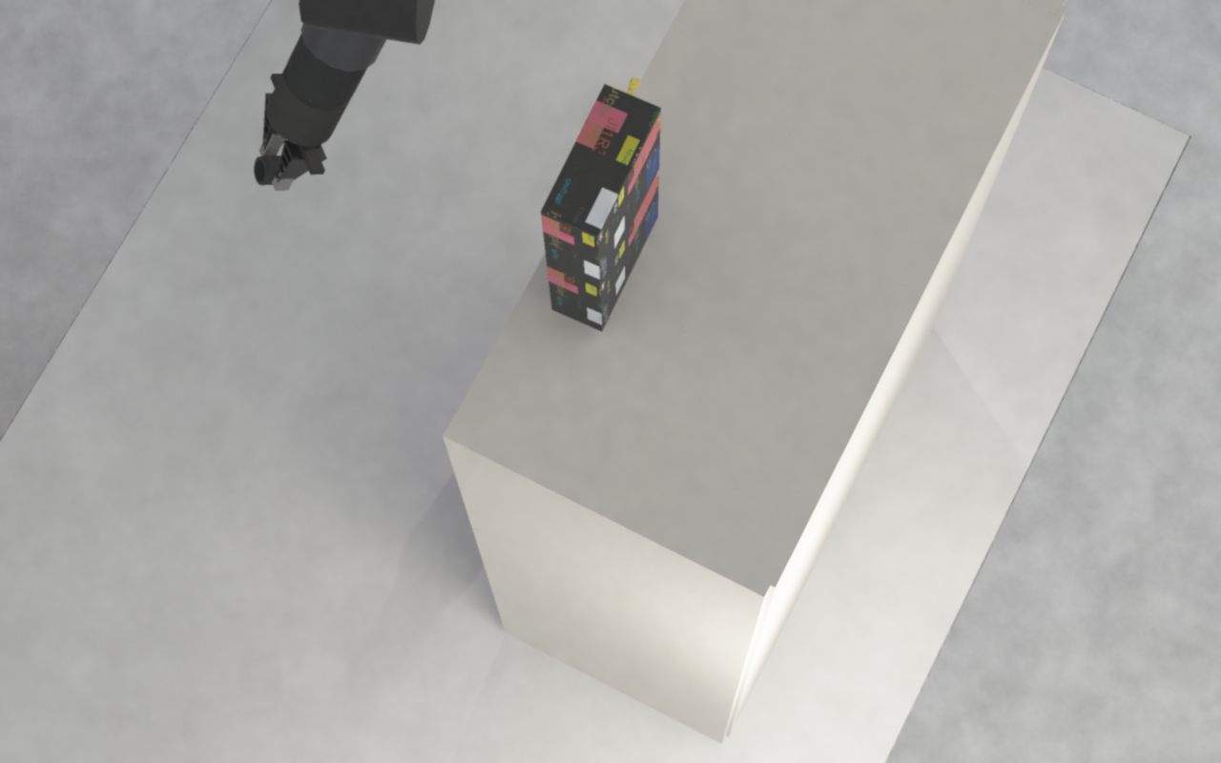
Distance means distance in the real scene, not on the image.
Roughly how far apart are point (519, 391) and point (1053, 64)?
1.859m

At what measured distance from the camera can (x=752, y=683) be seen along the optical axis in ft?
6.657

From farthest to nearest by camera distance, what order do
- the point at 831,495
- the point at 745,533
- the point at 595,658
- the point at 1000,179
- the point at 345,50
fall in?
the point at 1000,179 → the point at 595,658 → the point at 345,50 → the point at 831,495 → the point at 745,533

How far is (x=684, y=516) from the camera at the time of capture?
57.14 inches

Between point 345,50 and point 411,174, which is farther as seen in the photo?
point 411,174

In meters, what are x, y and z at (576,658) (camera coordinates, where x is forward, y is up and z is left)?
(2.103, -0.257, 0.031)

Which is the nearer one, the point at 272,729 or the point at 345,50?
the point at 345,50

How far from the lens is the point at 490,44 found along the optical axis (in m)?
2.355

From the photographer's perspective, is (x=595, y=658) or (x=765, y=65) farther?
(x=595, y=658)

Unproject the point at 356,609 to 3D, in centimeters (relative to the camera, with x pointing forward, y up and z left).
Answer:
(219.0, -22.1, 24.6)

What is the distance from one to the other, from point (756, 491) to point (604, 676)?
2.317 ft

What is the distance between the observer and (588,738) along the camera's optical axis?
215.3cm

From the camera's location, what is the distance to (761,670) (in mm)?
2158

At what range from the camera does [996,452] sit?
2227 mm

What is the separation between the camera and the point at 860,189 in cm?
151.2

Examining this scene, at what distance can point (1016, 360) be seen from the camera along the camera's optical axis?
7.393 ft

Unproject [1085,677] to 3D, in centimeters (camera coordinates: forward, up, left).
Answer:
(291.1, -38.1, -61.0)

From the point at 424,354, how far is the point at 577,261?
0.908 meters

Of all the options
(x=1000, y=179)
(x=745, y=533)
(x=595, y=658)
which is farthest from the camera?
(x=1000, y=179)

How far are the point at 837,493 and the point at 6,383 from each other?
63.41 inches

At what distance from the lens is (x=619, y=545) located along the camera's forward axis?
1.511 m

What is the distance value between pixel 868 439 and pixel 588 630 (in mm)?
287

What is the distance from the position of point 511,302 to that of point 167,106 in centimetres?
105.5
